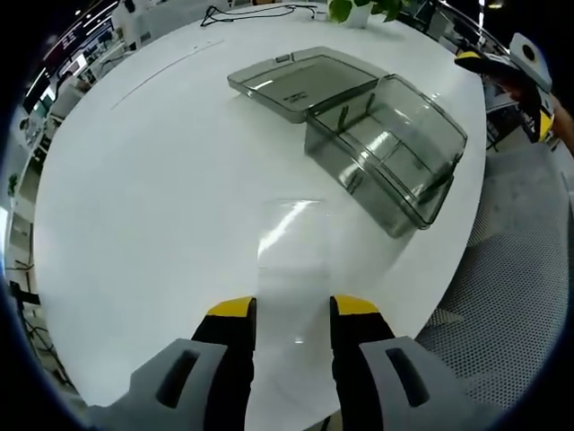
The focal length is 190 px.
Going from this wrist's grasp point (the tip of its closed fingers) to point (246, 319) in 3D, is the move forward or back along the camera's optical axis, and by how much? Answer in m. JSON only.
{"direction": "back", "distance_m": 0.035}

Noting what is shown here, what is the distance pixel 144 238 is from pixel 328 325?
0.560ft

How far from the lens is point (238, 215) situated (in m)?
0.143

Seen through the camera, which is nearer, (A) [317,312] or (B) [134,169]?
(A) [317,312]

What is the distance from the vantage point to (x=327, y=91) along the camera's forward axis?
159 millimetres

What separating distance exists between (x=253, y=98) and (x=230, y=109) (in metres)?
0.041

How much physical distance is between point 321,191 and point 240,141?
9.0 cm

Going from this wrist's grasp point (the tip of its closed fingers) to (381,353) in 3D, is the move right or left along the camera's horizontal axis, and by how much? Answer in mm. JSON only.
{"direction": "right", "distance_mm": 30}

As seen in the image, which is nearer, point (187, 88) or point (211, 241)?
point (211, 241)

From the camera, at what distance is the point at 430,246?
0.139 metres

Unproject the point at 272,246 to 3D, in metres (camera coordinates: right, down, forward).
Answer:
(-0.014, 0.023, 0.136)

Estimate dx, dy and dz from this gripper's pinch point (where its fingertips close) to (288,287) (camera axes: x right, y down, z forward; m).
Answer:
(-0.005, -0.007, 0.012)

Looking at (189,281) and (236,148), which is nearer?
(189,281)

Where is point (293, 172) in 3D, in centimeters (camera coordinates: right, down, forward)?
(0.2, -3.5, 15.7)

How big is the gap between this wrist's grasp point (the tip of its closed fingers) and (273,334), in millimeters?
31

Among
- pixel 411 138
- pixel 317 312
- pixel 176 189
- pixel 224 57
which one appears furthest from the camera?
pixel 224 57

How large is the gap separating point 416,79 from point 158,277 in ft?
1.668

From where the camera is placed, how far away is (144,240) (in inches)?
5.21

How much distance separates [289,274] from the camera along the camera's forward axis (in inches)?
5.13

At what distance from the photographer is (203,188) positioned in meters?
0.150

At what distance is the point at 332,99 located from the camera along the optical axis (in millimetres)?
136

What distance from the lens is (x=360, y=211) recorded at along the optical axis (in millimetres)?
147

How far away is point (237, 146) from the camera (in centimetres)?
16.5

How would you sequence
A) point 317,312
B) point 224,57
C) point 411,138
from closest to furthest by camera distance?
point 317,312 → point 411,138 → point 224,57

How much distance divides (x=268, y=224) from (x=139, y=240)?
0.408 ft

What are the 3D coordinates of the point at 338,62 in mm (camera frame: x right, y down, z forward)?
(66, -210, 193)

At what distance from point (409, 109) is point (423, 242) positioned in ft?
0.536
